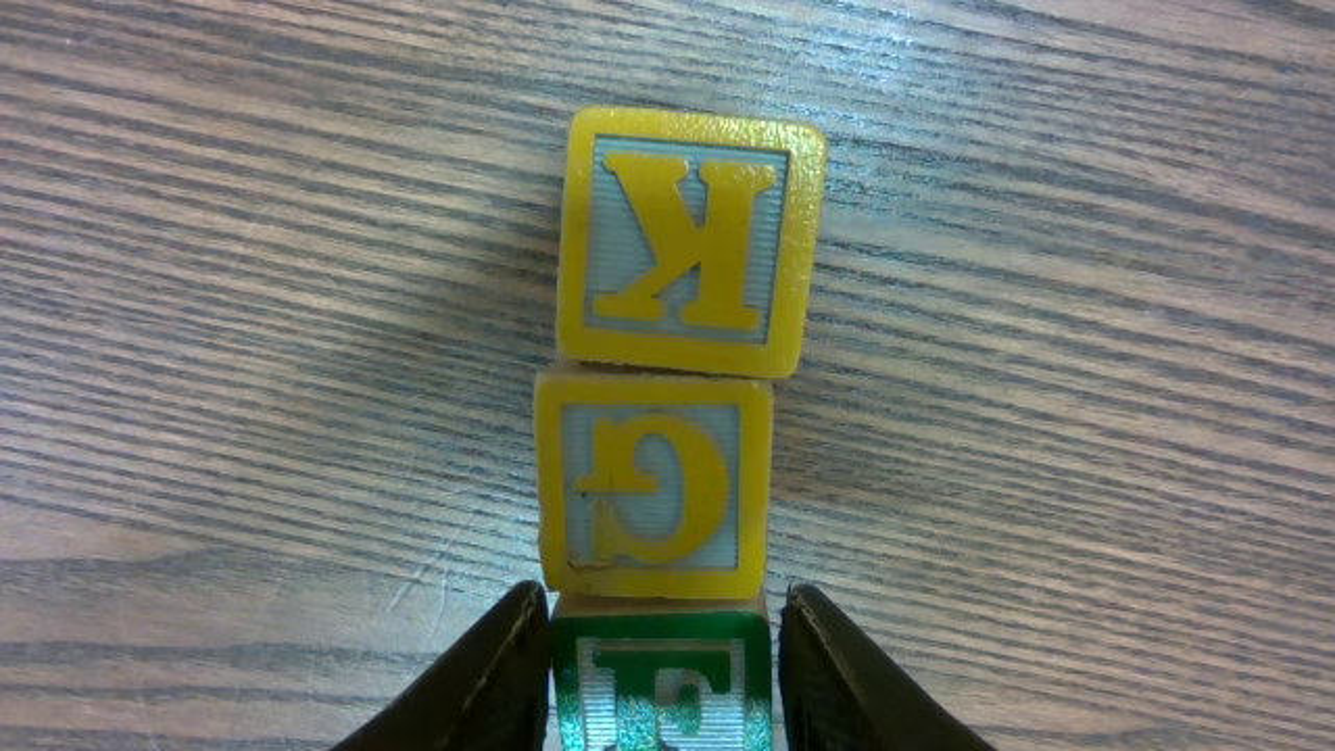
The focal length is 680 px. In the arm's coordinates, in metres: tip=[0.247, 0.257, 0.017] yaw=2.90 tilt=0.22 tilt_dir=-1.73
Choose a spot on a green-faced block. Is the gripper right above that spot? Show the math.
Green-faced block: at (660, 670)
Spot straight below the gripper: (660, 621)
Offset right in the picture ~ 0.000 m
Offset up in the picture ~ -0.002 m
Picture right, in the arm's axes = (cos(yaw), sin(yaw)) = (cos(2.90), sin(2.90)) = (-0.971, 0.239)
Picture up, in the arm's axes = (-sin(yaw), cos(yaw)) = (-0.239, -0.971)
Move = offset right * picture right + offset up * picture up = 0.000 * (-0.971, 0.239) + (-0.002) * (-0.239, -0.971) = (0.000, 0.002) m
Goal = tip + move = (0.247, 0.257) + (0.000, 0.002) = (0.247, 0.259) m
Length of the move = sqrt(0.000**2 + 0.002**2) = 0.002 m
Lined up (within 0.02 m)? 0.002 < 0.02, so yes
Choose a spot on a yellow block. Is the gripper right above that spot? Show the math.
Yellow block: at (651, 439)
Spot straight below the gripper: (660, 621)
Offset right in the picture ~ -0.001 m
Offset up in the picture ~ 0.028 m
Picture right, in the arm's axes = (cos(yaw), sin(yaw)) = (cos(2.90), sin(2.90)) = (-0.971, 0.239)
Picture up, in the arm's axes = (-sin(yaw), cos(yaw)) = (-0.239, -0.971)
Move = offset right * picture right + offset up * picture up = -0.001 * (-0.971, 0.239) + 0.028 * (-0.239, -0.971) = (-0.006, -0.027) m
Goal = tip + move = (0.247, 0.257) + (-0.006, -0.027) = (0.241, 0.230) m
Length of the move = sqrt((-0.006)**2 + (-0.027)**2) = 0.028 m
Lined up (within 0.02 m)? 0.028 >= 0.02, so no
